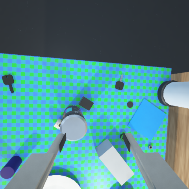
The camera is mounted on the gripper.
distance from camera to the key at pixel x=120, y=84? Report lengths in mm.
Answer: about 379 mm
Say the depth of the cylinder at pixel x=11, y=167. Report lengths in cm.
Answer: about 29 cm
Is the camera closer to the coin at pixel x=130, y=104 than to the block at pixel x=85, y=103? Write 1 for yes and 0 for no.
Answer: 0
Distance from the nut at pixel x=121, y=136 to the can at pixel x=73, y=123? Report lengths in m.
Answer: about 0.22 m
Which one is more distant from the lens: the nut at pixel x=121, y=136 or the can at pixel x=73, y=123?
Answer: the nut
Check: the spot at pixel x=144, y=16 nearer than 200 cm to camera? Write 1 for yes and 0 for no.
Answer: 1
